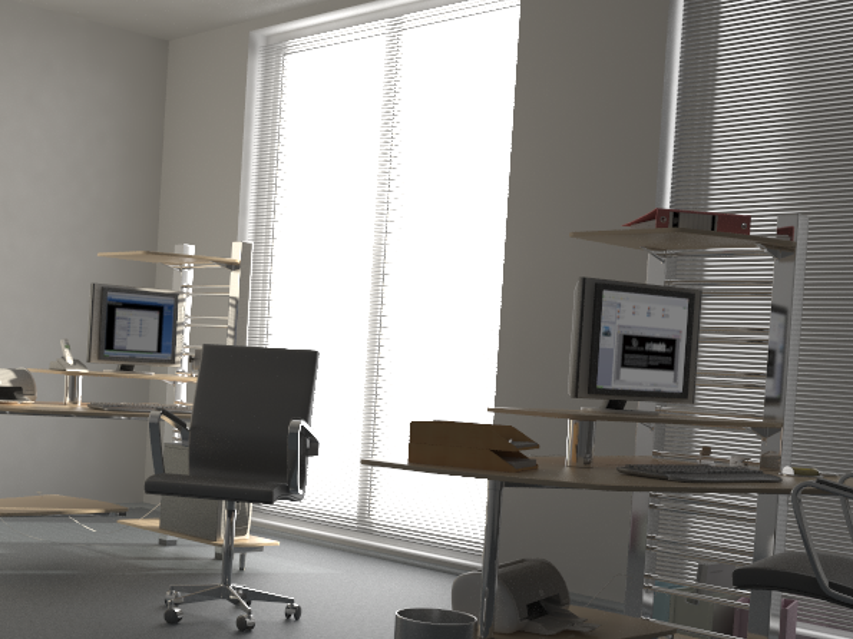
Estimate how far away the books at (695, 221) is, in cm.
416.3
